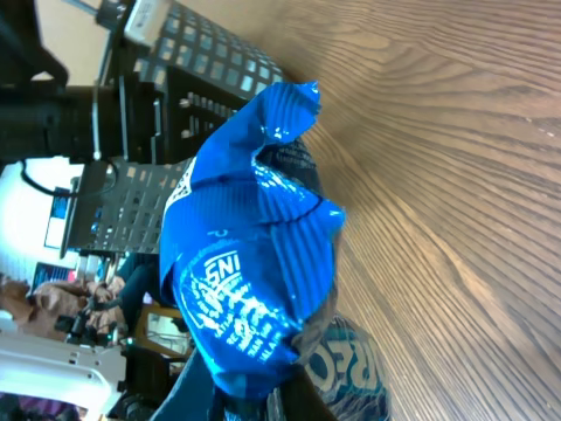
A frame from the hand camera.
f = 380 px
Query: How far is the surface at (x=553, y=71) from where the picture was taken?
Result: 262 mm
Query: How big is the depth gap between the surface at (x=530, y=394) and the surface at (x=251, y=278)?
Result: 166 mm
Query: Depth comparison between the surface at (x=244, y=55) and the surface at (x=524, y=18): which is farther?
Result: the surface at (x=244, y=55)
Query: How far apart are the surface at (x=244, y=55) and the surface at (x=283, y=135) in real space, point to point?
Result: 469 mm
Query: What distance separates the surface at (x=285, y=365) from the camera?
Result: 63 mm
